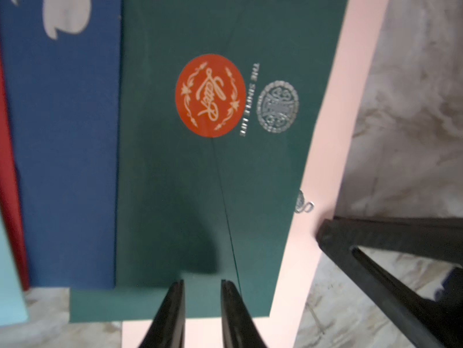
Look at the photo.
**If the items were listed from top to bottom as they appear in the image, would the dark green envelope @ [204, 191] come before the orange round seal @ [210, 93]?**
No.

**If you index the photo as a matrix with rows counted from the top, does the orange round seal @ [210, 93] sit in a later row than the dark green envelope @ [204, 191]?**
No.

